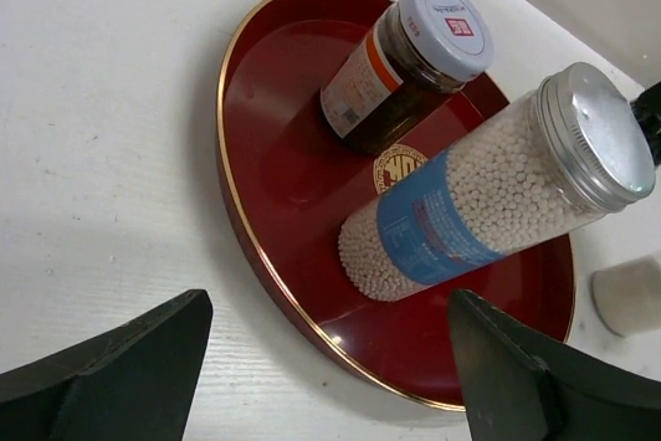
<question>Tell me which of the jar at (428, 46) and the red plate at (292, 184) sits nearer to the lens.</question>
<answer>the jar</answer>
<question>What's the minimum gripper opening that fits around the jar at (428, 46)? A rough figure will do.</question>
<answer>~6 centimeters</answer>
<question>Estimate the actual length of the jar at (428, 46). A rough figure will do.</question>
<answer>~11 centimeters</answer>
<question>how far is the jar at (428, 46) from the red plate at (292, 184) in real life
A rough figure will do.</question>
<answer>~10 centimeters</answer>
